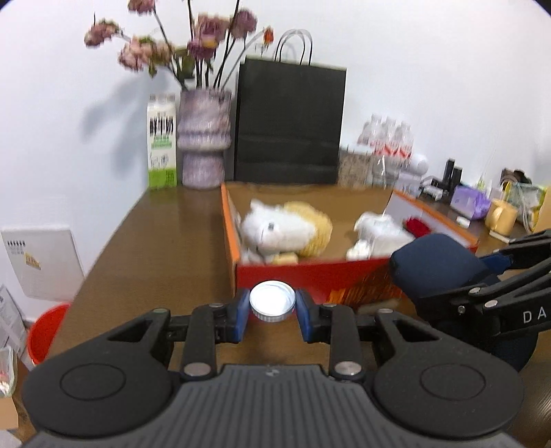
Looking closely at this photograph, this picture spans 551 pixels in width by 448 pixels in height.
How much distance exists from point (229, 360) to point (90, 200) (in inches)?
29.17

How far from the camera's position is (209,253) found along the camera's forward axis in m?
0.349

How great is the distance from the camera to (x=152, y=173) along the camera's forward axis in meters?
0.574

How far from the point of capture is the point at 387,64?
0.638 m

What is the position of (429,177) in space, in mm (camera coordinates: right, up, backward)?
(590, 200, -834)

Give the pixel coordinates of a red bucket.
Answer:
(48, 331)

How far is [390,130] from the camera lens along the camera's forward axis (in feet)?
2.363

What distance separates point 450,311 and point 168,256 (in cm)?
33.0

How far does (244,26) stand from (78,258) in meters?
0.890

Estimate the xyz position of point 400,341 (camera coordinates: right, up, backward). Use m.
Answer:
(0.040, -0.035, -0.069)

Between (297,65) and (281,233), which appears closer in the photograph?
(281,233)

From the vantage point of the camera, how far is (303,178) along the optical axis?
639mm

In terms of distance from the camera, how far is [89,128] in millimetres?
568

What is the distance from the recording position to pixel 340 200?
0.455m

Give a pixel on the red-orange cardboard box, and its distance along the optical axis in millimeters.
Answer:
[293,272], 213 millimeters

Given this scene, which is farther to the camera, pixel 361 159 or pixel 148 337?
pixel 361 159

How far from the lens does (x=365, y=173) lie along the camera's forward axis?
0.677 m

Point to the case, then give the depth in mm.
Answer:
(437, 269), 161 mm

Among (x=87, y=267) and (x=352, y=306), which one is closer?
(x=352, y=306)

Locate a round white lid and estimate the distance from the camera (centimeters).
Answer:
[272,301], 14.5 centimeters

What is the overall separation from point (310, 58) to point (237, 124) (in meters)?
0.301
